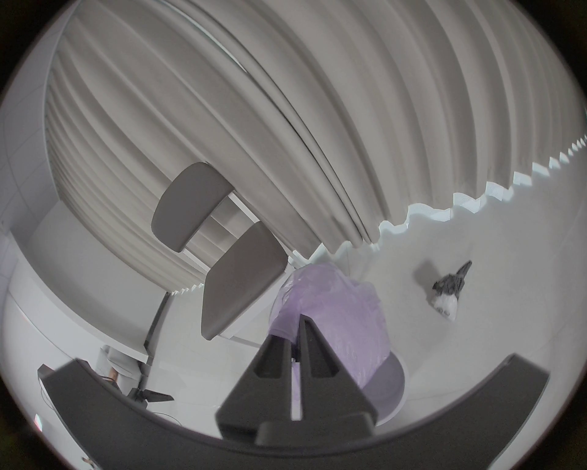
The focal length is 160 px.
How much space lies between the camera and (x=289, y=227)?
2.715 feet

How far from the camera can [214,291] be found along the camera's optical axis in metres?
0.511

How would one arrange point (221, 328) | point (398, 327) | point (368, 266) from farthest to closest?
point (368, 266), point (398, 327), point (221, 328)

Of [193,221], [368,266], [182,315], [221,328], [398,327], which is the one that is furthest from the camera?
[182,315]

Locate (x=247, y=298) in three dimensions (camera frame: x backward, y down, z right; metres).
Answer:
(-0.393, 0.166, -0.121)

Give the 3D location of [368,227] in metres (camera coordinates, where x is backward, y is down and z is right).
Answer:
(-0.661, -0.035, 0.336)

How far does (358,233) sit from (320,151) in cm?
42.4

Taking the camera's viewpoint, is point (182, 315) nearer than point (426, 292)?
No

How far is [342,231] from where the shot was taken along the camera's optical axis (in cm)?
79.1

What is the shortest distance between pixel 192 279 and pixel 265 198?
5.307ft

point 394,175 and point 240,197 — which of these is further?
point 240,197

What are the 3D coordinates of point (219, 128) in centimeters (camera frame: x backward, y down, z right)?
(-52.5, -42.5, -29.2)

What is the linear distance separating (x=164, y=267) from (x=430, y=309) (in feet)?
7.874

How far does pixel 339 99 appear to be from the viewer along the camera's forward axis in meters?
0.382

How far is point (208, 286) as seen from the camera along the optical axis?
0.571 meters

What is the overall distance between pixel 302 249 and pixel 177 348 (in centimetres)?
178.7

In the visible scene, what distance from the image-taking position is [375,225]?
67.2cm

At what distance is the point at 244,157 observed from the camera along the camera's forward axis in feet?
2.010

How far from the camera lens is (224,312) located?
0.396 meters

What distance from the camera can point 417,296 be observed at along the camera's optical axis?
0.484 m

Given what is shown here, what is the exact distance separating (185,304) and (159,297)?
46.25 inches

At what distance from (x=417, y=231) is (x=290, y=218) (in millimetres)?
636

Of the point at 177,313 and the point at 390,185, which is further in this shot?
the point at 177,313
